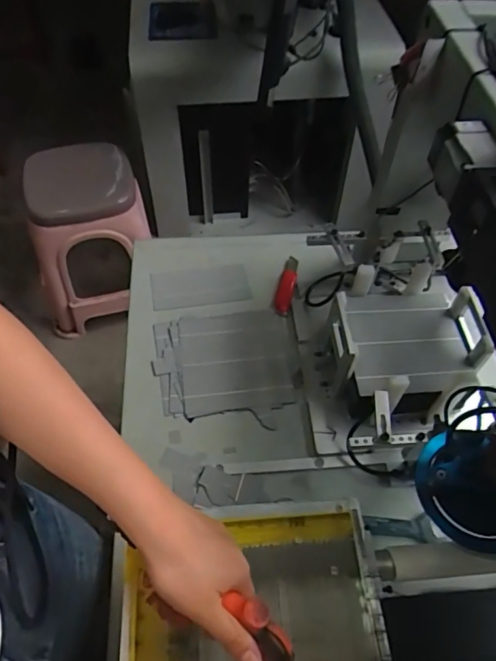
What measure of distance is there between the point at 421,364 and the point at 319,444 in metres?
0.169

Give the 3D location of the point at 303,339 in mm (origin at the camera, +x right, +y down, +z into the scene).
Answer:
(81, 13, 733)

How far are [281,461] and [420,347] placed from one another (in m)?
0.238

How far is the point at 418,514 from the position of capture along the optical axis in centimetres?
60.7

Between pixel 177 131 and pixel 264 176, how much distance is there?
356mm

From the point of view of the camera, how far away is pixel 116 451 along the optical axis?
358 mm

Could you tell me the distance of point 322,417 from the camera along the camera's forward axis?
0.671 metres

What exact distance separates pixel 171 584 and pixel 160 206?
155.0cm

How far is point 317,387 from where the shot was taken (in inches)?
27.41

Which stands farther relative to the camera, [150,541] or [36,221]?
[36,221]

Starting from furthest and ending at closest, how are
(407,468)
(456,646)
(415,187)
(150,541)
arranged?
(415,187)
(407,468)
(456,646)
(150,541)

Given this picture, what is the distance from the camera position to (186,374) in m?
0.716

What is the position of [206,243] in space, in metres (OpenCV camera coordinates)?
(-0.072, -0.150, 0.868)

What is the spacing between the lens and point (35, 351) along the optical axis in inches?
13.99

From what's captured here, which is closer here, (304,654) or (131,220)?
(304,654)

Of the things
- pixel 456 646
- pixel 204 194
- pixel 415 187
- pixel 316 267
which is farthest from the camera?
pixel 204 194

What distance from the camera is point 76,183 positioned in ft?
4.575

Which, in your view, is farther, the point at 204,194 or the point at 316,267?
the point at 204,194

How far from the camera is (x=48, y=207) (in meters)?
1.363

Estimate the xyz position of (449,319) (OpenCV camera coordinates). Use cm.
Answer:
(27.3, -1.6, 68.4)

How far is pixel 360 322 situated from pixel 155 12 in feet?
4.351

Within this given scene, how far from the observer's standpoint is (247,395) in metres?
0.698

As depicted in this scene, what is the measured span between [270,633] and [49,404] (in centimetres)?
22.7
